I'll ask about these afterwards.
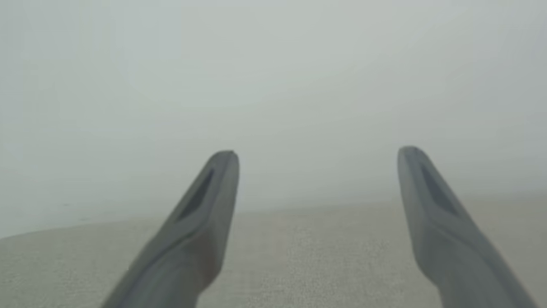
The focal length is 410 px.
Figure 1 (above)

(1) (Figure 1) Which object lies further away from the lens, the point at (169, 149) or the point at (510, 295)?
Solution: The point at (169, 149) is the more distant one.
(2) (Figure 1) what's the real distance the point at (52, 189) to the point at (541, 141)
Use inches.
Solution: 31.1 inches
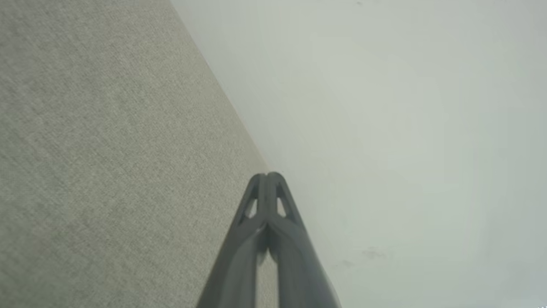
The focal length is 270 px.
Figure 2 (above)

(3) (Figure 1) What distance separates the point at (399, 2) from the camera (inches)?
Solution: The point at (399, 2) sits about 21.3 inches away.
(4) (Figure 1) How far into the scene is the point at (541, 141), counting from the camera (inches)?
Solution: Its depth is about 24.2 inches.
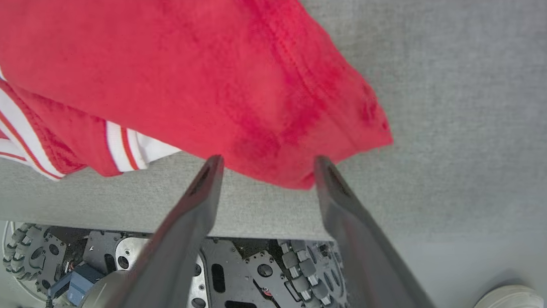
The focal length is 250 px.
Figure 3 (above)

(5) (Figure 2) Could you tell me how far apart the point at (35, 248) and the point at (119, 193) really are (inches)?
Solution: They're about 2.2 inches apart.
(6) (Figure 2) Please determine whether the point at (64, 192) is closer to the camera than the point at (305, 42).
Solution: Yep
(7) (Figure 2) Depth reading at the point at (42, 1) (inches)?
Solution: Looks like 6.7 inches.
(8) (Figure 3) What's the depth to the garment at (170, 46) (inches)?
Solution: Looks like 4.5 inches.
